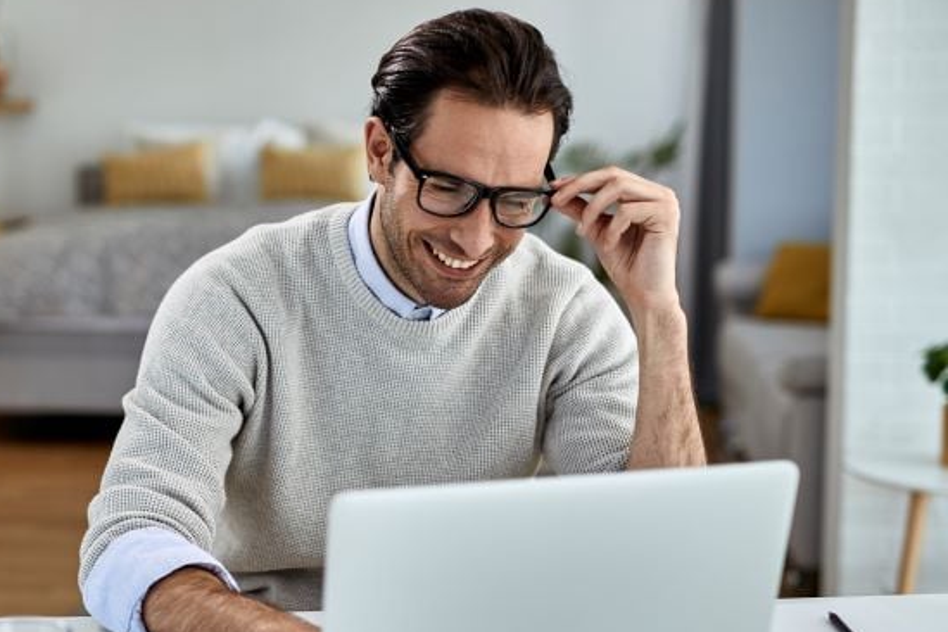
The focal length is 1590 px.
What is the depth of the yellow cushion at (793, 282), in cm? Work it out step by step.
Edge pixels: (793, 241), (793, 321)
Actual size ≈ 24.7 cm
Size in the image = 321 - 241 = 80 px
Depth = focal length · actual size / size in the image = 1590 · 24.7 / 80 = 490.9 cm
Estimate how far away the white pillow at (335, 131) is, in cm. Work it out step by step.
Edge pixels: (305, 131), (361, 134)
Actual size ≈ 23.3 cm
Size in the image = √((361 - 305)² + (134 - 131)²) = 56 px
Depth = focal length · actual size / size in the image = 1590 · 23.3 / 56 = 661.6 cm
